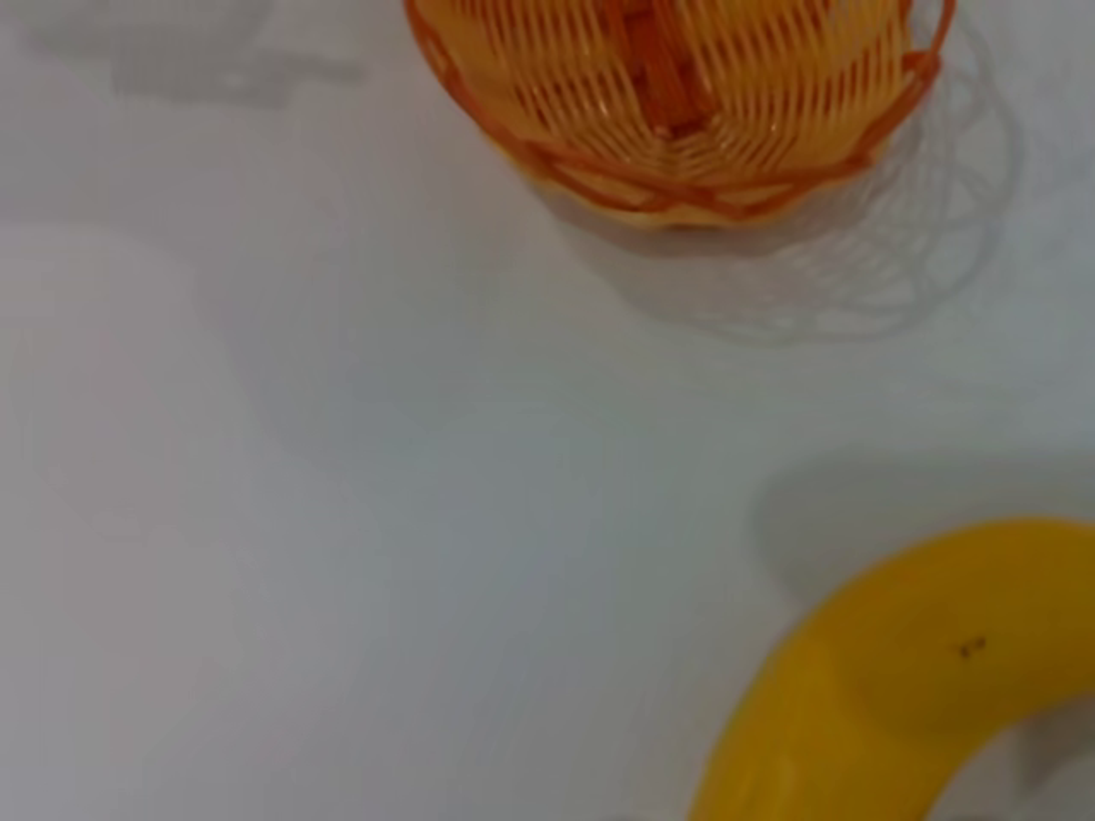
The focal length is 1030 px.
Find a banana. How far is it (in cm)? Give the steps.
Position in the image: (888, 686)
Edges: (834, 596), (961, 766)
Apparent size = sqrt((961 - 834)**2 + (766 - 596)**2) = 212 px
True size ~ 3.8 cm
Distance = focal length * true size / apparent size = 1030 * 3.8 / 212 = 18.5 cm
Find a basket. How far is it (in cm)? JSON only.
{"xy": [685, 86], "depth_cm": 27.4}
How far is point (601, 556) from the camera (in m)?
0.226
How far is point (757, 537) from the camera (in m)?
0.224
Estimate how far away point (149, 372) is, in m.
0.261
